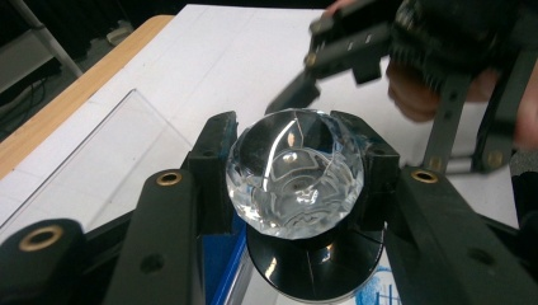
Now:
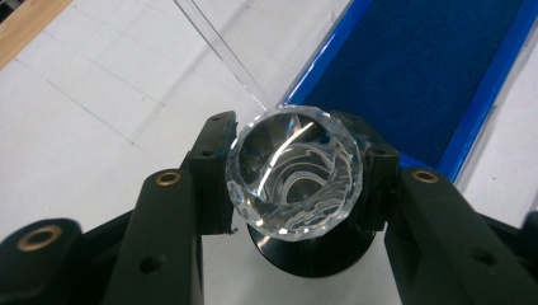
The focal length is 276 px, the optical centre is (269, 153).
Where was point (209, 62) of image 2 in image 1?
hidden
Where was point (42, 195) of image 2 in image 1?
out of view
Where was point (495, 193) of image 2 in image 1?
out of view
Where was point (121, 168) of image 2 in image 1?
out of view
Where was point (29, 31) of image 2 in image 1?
out of view
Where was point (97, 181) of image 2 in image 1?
out of view
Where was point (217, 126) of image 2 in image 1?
on the gripper
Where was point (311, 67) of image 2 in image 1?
hidden
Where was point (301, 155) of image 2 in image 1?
moved
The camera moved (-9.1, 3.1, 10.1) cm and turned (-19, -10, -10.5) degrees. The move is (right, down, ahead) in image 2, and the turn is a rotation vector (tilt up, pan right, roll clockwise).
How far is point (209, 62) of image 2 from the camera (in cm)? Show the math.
Same point in image 1: hidden, so can't triangulate
Depth ≈ 18.0 cm
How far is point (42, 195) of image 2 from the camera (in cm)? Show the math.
Same point in image 1: out of view, so can't triangulate
Depth ≈ 16.7 cm
